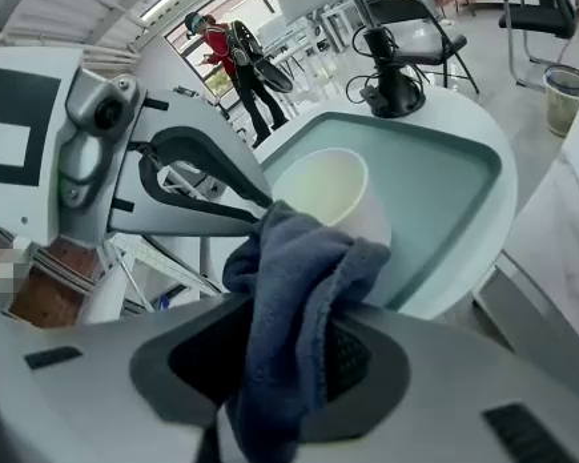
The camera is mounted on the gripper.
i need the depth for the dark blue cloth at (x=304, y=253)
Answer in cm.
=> It's about 9.2 cm away.
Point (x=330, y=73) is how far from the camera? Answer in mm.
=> I'd say 2322 mm.
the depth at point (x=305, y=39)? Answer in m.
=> Maybe 1.998 m.
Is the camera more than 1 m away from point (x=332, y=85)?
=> Yep
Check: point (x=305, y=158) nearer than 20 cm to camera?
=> Yep
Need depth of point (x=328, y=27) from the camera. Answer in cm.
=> About 229.8 cm.
